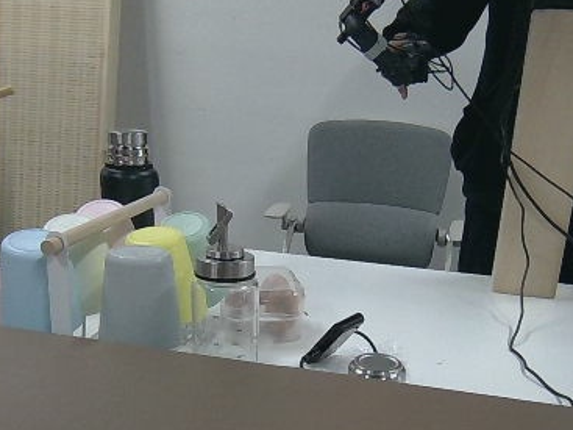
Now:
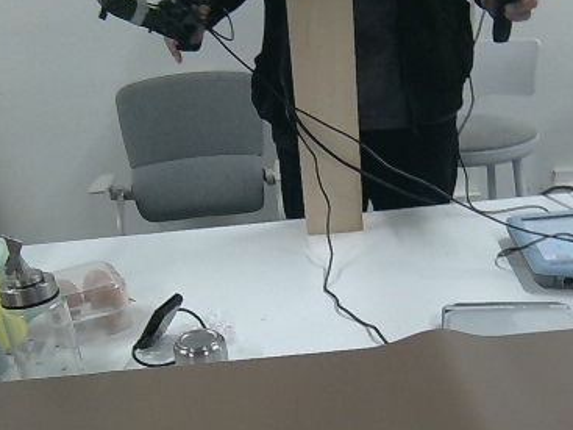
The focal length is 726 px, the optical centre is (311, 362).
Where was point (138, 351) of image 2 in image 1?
[305, 363]
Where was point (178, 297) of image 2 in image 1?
[360, 317]
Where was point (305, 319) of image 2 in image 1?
[486, 373]
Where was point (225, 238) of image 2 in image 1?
[403, 276]
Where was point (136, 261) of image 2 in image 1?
[313, 279]
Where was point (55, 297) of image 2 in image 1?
[248, 279]
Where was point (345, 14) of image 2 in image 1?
out of view
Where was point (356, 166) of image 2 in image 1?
[563, 229]
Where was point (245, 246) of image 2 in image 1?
[425, 288]
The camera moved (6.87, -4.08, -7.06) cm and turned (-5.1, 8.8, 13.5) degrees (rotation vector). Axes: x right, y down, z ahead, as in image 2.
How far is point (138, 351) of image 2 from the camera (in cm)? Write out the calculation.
In image 1: (305, 363)
Lens distortion: small
With the camera's turn undone = (305, 363) rotated by (5.1, -8.8, -13.5) degrees = (186, 313)
Disparity in x = 186 - 138 = 48 px
Pixels from centre = 186 - 311 = -125 px
Depth = (focal length * move right - pixels from centre * move ahead) / disparity = (726 * 6.87 - (-125) * (-7.06)) / 48 = (4987.62 - 882.5) / 48 = 4105.12 / 48 = 85.5 cm
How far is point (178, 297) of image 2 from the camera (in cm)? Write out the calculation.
In image 1: (360, 317)
Lens distortion: small
With the camera's turn undone = (360, 317) rotated by (5.1, -8.8, -13.5) degrees = (229, 255)
Disparity in x = 229 - 178 = 51 px
Pixels from centre = 229 - 311 = -82 px
Depth = (focal length * move right - pixels from centre * move ahead) / disparity = (726 * 6.87 - (-82) * (-7.06)) / 51 = (4987.62 - 578.92) / 51 = 4408.7 / 51 = 86.4 cm
